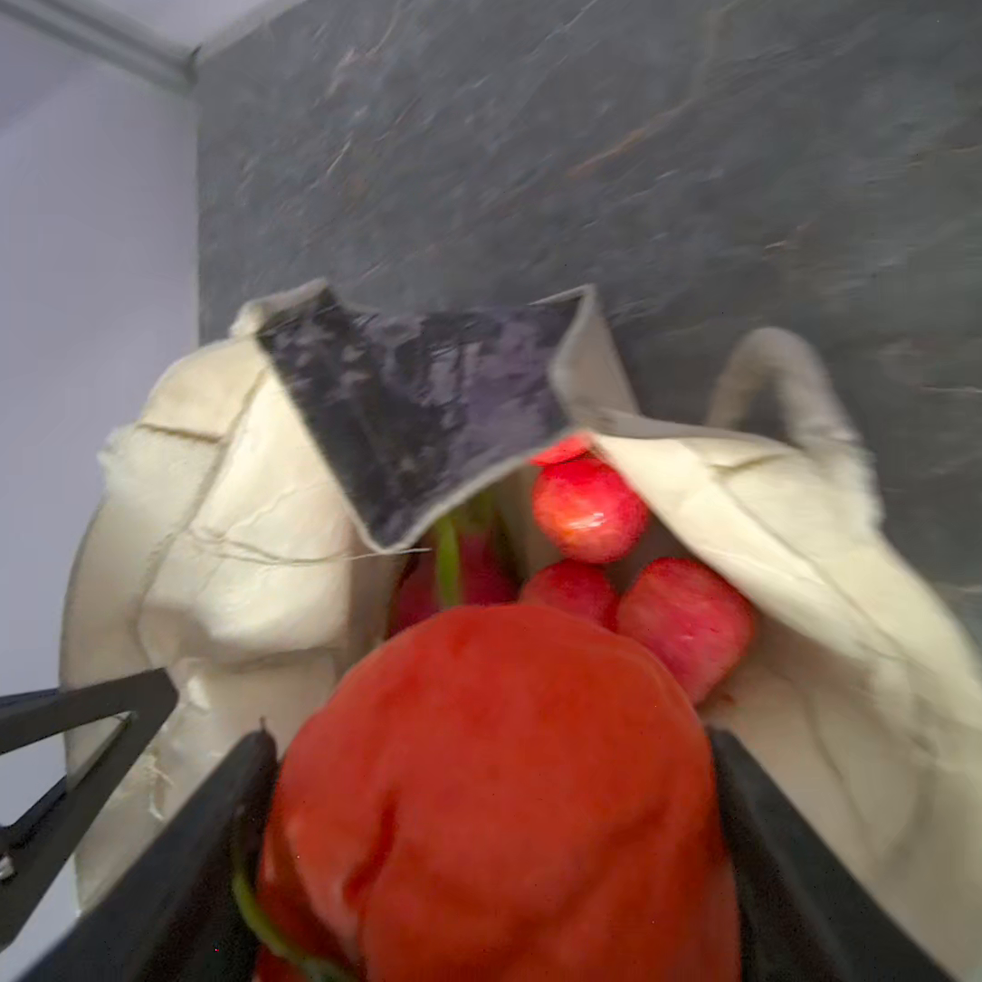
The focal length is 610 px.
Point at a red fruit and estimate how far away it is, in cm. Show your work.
Pixel: (498, 790)
Endpoints: (275, 793), (717, 793)
Size in pixels = 717 - 275 = 442 px
Real size ~ 5.8 cm
Distance from the camera = focal length * real size / size in pixels = 610 * 5.8 / 442 = 8.0 cm
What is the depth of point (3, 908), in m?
0.184
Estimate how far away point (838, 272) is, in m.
0.290
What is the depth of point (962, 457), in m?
0.264
